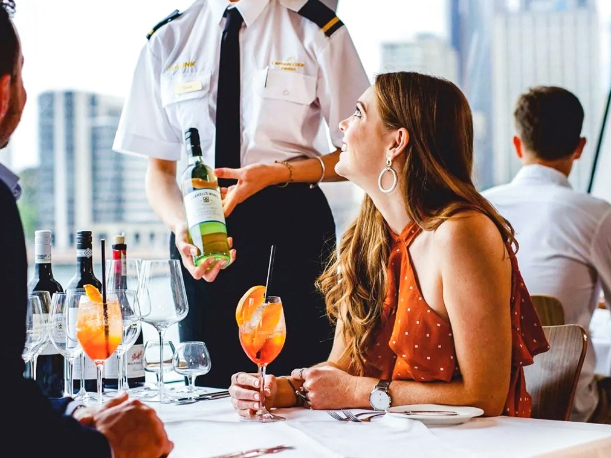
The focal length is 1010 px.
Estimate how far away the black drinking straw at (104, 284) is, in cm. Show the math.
Opposite edges: (102, 239), (106, 342)
True size ≈ 19.1 cm
Apparent size = √((106 − 102)² + (342 − 239)²) = 103 px
Distance = focal length × true size / apparent size = 1010 × 19.1 / 103 = 187.3 cm
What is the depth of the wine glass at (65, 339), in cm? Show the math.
Opposite edges: (67, 291), (68, 396)
True size ≈ 19.8 cm
Apparent size = √((68 − 67)² + (396 − 291)²) = 105 px
Distance = focal length × true size / apparent size = 1010 × 19.8 / 105 = 190.5 cm
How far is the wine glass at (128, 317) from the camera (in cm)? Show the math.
Opposite edges: (113, 250), (128, 388)
True size ≈ 27.7 cm
Apparent size = √((128 − 113)² + (388 − 250)²) = 139 px
Distance = focal length × true size / apparent size = 1010 × 27.7 / 139 = 201.3 cm
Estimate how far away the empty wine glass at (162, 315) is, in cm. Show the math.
Opposite edges: (151, 259), (168, 401)
True size ≈ 28.0 cm
Apparent size = √((168 − 151)² + (401 − 259)²) = 143 px
Distance = focal length × true size / apparent size = 1010 × 28.0 / 143 = 197.8 cm
